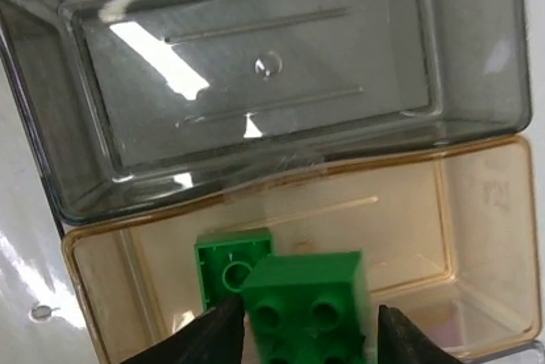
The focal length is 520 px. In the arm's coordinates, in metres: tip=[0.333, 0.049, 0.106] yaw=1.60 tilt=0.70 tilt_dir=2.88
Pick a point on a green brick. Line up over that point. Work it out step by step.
Green brick: at (312, 334)
Spot straight below the gripper: (306, 314)
Error right in the picture: about 0.002 m
Error up in the picture: about -0.006 m
Picture right, in the arm's axes = (cos(yaw), sin(yaw)) = (cos(1.60), sin(1.60)) = (-0.029, 1.000)
Picture up, in the arm's axes = (-sin(yaw), cos(yaw)) = (-1.000, -0.029)
Move = error right * picture right + error up * picture up = 0.002 * (-0.029, 1.000) + (-0.006) * (-1.000, -0.029) = (0.006, 0.002) m
Goal = tip + move = (0.333, 0.049) + (0.006, 0.002) = (0.339, 0.051) m
Distance to move = sqrt(0.006^2 + 0.002^2) = 0.006 m
Lined up to begin with (within 0.02 m)? 0.006 < 0.02, so yes
